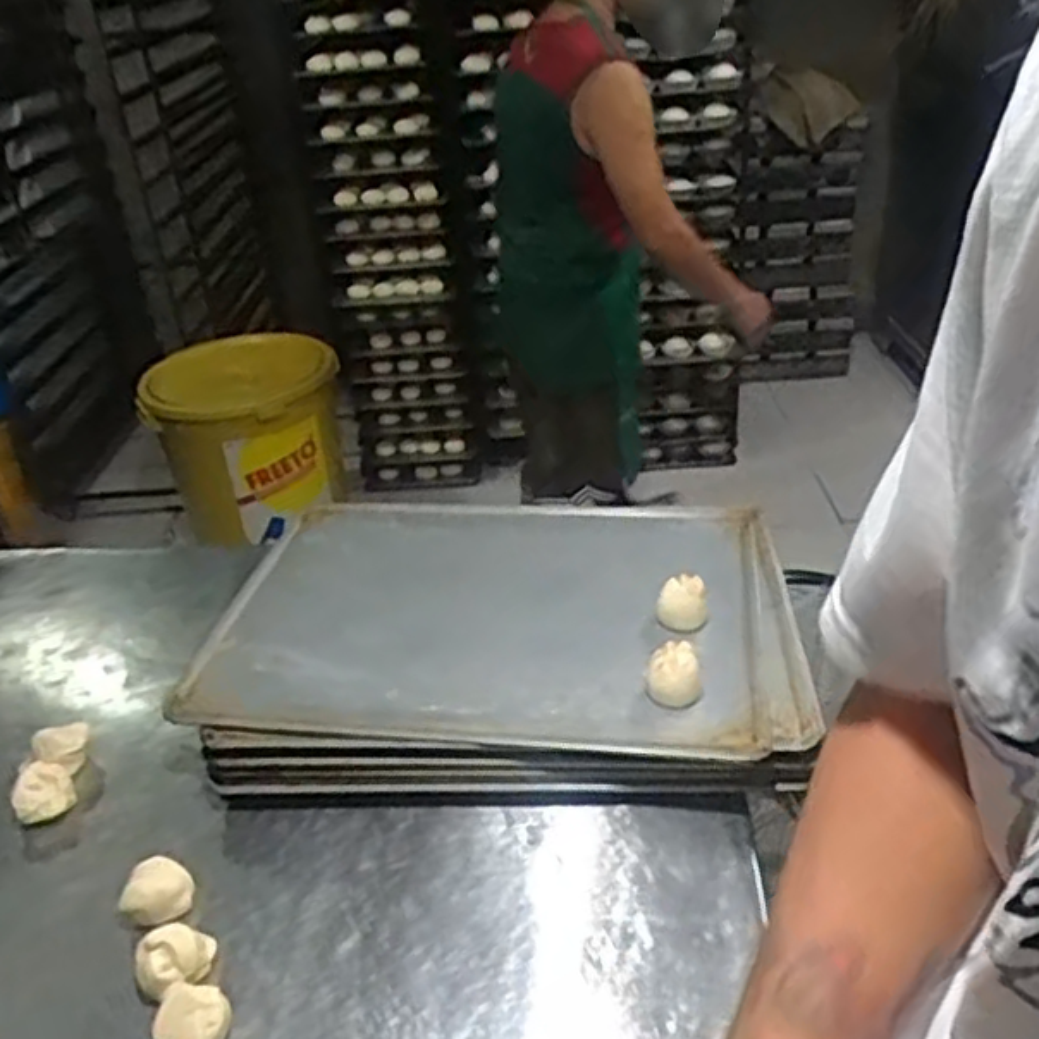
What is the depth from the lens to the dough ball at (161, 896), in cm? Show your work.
Opposite edges: (120, 893), (195, 892)
Physical size parallel to the image plane: about 5.2 cm
Size in pixels = sqrt((195 - 120)^2 + (893 - 892)^2) = 75 px
Focal length: about 1000 px
Depth = focal length * physical size / size in pixels = 1000 * 5.2 / 75 = 69.3 cm
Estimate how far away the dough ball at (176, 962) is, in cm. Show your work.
Opposite edges: (134, 959), (216, 959)
Physical size parallel to the image plane: about 5.2 cm
Size in pixels = 216 - 134 = 82 px
Depth = focal length * physical size / size in pixels = 1000 * 5.2 / 82 = 63.4 cm
